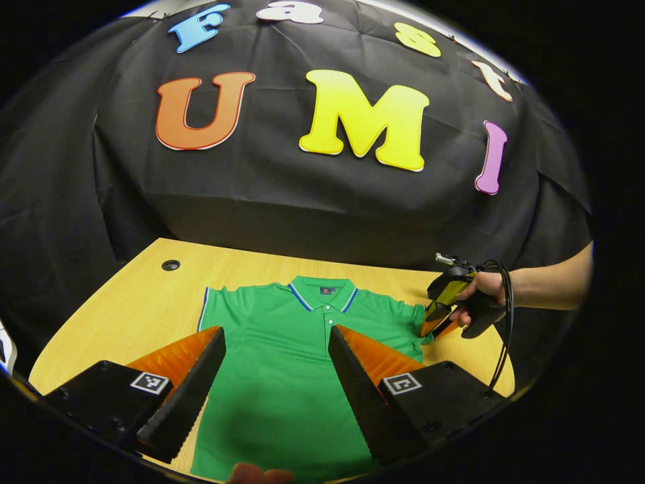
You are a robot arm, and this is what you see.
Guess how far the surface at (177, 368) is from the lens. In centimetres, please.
about 7.1 centimetres
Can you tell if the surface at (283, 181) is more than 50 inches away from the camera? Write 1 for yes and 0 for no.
0
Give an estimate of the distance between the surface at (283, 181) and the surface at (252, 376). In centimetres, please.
about 49.6 centimetres
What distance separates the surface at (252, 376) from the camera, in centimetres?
about 25.5 centimetres
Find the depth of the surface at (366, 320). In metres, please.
about 0.425 metres
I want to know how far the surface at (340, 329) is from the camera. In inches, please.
about 5.5 inches
